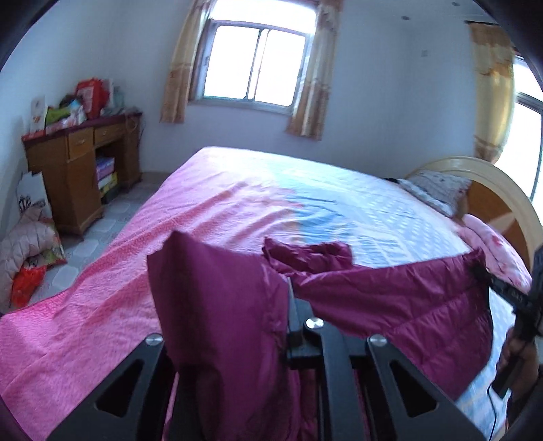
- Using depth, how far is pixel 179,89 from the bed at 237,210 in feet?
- Approximately 5.4 ft.
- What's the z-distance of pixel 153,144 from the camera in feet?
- Approximately 5.7 ft.
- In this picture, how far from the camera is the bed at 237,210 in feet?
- Around 1.7 ft.
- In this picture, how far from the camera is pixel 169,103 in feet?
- 4.8 ft, roughly.
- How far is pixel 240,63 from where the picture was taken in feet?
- The camera is 5.0 ft from pixel 240,63.
